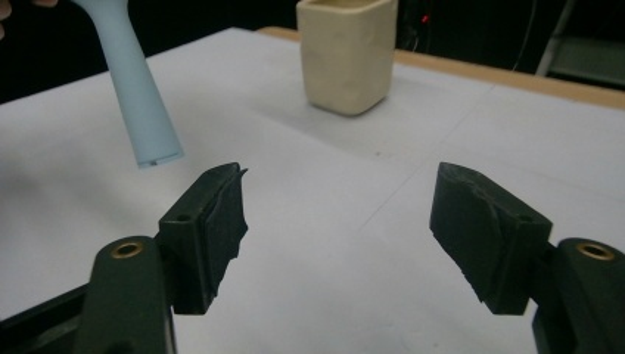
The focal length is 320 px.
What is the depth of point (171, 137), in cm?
20.7
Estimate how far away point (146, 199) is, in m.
0.269
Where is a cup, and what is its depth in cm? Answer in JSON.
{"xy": [345, 27], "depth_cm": 28.2}
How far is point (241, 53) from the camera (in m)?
0.526
